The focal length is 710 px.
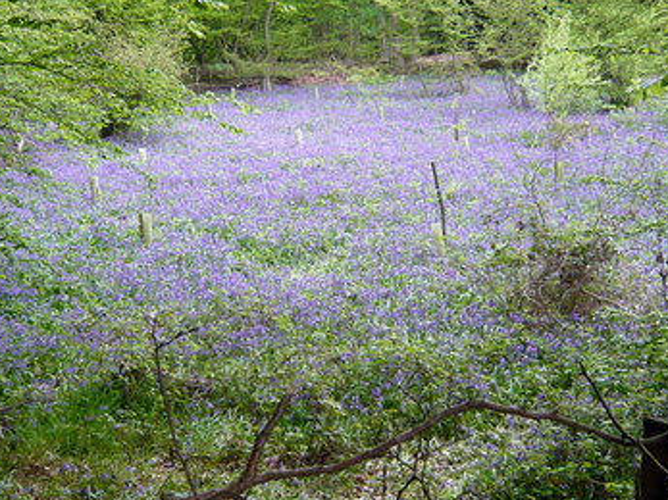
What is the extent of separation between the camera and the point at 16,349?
694 centimetres

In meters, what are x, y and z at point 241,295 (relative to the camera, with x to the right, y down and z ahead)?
(-1.05, 0.50, 8.26)

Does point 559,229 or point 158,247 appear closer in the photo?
point 559,229

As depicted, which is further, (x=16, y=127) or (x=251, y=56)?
(x=251, y=56)

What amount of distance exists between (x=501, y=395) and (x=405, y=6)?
86.1 ft

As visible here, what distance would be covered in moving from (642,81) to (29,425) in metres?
4.88

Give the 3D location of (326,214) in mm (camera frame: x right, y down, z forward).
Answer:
(-125, -631, 12257)

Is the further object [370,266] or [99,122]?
[370,266]

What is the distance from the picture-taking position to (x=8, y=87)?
20.5 ft

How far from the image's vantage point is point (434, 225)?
10.5 metres

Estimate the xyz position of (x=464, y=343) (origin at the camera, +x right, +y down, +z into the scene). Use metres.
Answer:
(1.21, 0.84, 6.64)

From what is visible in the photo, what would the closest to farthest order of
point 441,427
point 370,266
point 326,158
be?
point 441,427 < point 370,266 < point 326,158

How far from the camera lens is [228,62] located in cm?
3539

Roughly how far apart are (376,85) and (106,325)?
26128 millimetres

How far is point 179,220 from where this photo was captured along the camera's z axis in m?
12.4

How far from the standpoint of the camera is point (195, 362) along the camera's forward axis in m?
6.83

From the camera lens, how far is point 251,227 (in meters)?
11.6

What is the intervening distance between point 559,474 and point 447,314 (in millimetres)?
3297

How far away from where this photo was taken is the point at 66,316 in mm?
7976

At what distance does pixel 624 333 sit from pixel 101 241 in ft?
25.4

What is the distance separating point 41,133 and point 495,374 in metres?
4.47

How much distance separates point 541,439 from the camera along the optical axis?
15.9 feet

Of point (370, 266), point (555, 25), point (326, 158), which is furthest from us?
point (555, 25)
